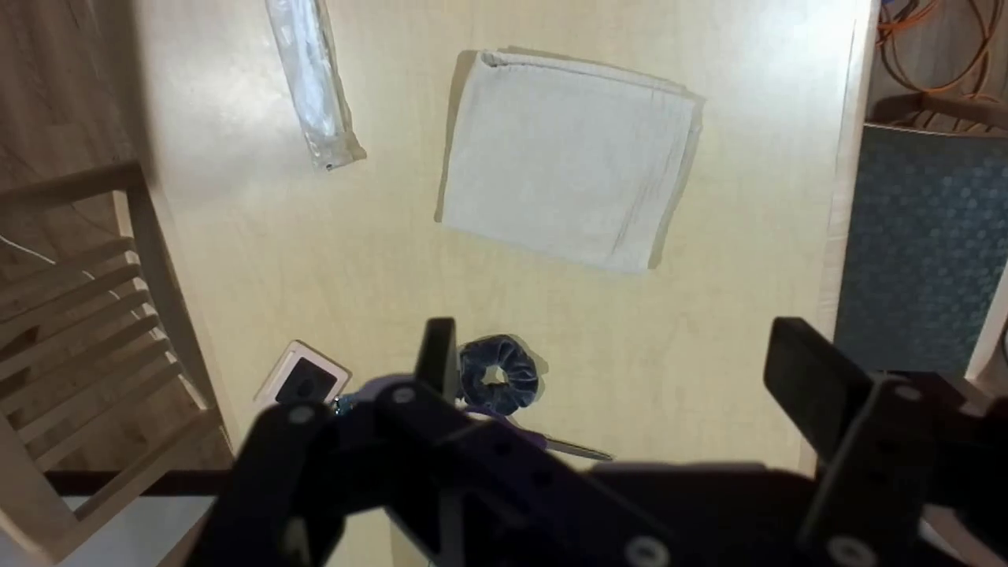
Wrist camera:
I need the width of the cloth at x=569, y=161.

24.8 centimeters

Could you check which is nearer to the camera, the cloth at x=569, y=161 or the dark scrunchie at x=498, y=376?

the cloth

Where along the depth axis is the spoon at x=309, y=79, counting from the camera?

56.9 centimeters

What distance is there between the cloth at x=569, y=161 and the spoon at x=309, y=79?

26.9 centimeters

